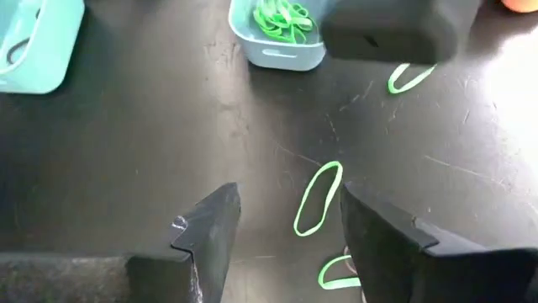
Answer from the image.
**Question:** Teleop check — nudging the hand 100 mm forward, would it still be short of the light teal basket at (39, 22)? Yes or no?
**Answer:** Yes.

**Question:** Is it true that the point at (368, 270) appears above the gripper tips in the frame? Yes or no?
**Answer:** No.

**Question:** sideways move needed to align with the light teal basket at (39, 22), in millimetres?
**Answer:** 244 mm left.

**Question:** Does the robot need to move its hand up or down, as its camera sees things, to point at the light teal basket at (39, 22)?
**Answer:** Up.

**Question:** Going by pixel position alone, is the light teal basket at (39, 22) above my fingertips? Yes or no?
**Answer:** Yes.

